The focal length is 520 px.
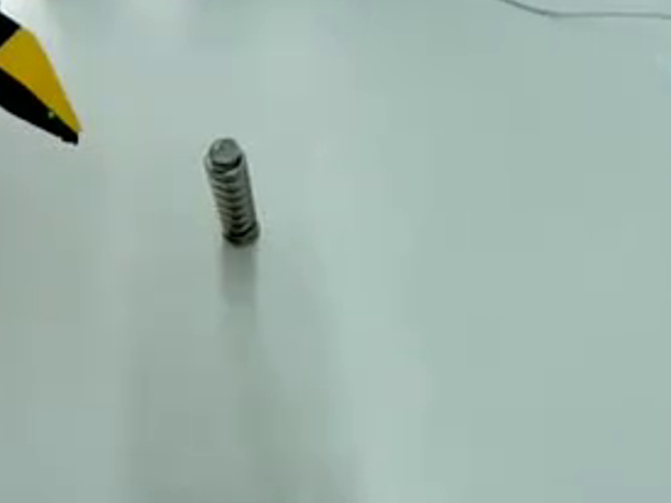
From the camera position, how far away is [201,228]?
0.228 meters

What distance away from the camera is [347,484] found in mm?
177

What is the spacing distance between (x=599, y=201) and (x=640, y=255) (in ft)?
0.118

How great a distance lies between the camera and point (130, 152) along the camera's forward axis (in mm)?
250

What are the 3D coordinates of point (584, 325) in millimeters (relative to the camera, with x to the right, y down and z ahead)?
(115, 31, 215)

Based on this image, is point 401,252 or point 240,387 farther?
point 401,252

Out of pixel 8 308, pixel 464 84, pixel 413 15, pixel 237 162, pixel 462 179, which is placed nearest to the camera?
pixel 237 162

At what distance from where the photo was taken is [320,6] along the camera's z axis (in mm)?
319

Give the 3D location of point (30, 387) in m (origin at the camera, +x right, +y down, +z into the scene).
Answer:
(-0.130, 0.056, 0.186)

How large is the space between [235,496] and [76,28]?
32.3cm

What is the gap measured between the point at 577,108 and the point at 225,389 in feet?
0.846

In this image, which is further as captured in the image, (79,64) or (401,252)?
(79,64)

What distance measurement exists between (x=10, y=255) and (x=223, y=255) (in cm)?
11.0

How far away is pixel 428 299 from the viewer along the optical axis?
0.712 feet

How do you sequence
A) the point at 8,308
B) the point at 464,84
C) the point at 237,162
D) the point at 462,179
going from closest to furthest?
the point at 237,162 → the point at 8,308 → the point at 462,179 → the point at 464,84

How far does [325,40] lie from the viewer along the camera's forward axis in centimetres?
30.0

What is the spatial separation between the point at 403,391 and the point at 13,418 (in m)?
0.165

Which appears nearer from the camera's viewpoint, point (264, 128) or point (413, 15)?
point (264, 128)

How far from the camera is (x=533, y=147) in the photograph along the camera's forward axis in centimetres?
26.5

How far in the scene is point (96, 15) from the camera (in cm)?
31.6

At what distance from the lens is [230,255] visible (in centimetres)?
22.2

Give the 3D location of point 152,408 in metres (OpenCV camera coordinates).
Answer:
(-0.072, 0.062, 0.187)

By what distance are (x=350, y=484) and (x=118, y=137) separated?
8.18 inches
